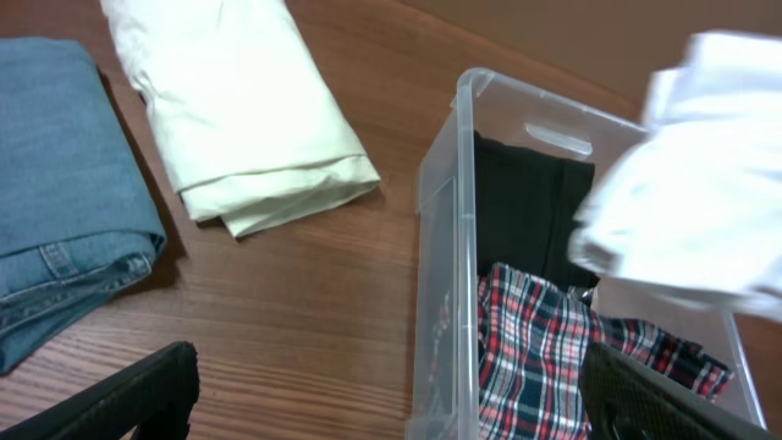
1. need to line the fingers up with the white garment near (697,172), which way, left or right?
right
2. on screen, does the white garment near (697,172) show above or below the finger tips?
above
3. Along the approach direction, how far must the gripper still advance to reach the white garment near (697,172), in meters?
0.179 m
